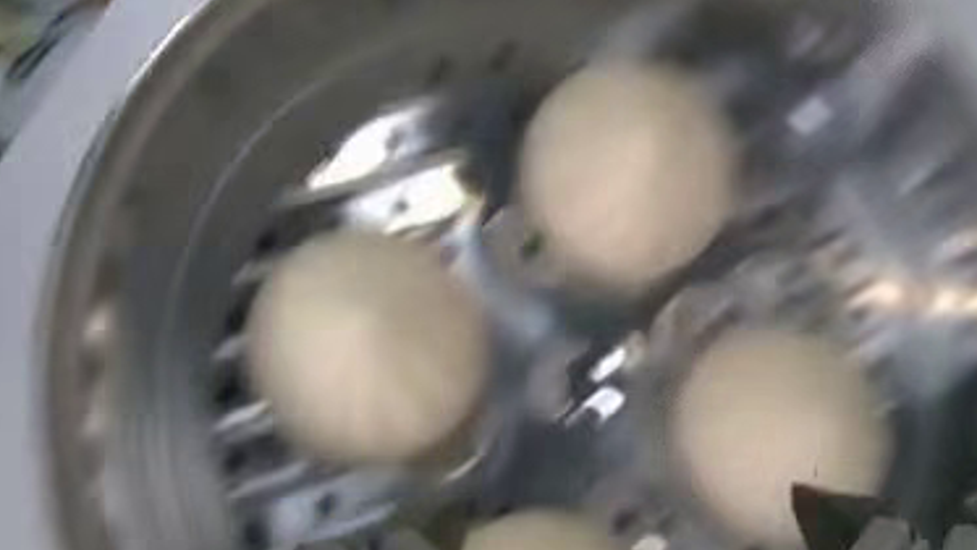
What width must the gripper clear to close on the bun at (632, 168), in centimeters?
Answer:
7.2 centimeters
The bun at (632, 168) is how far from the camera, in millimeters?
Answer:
269 millimeters
